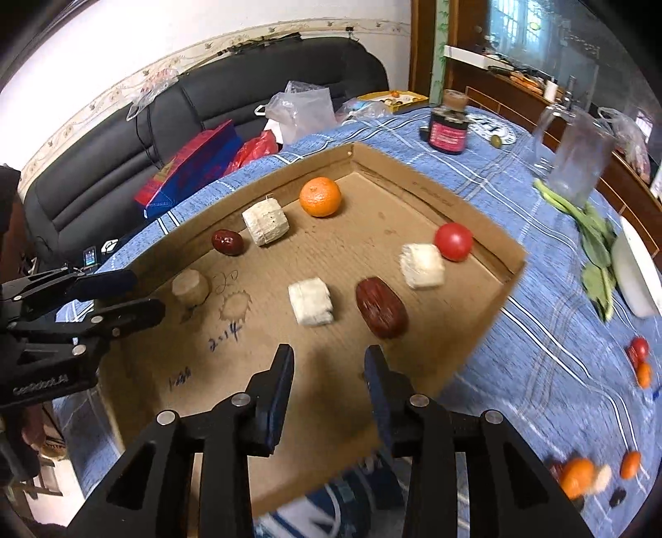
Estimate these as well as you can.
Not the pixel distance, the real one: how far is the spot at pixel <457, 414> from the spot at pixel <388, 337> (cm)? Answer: Looks like 8.3 centimetres.
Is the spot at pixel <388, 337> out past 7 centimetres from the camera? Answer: yes
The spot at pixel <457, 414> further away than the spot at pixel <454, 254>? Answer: no
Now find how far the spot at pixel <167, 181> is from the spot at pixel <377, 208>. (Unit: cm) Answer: About 54.9 centimetres.
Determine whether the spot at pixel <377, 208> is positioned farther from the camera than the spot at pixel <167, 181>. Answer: no
